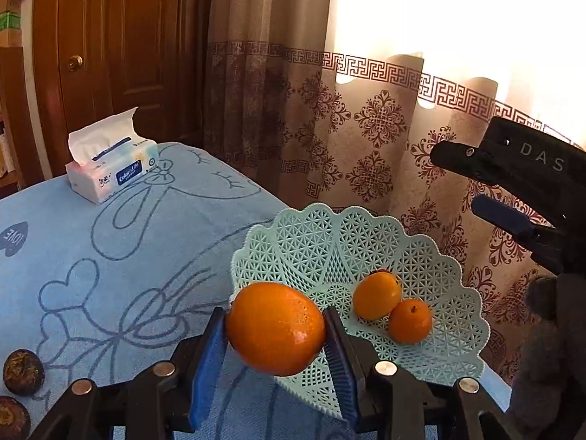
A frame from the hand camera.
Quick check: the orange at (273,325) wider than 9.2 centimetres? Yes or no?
no
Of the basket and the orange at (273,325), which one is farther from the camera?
the basket
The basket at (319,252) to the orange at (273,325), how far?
roughly 19.1 centimetres
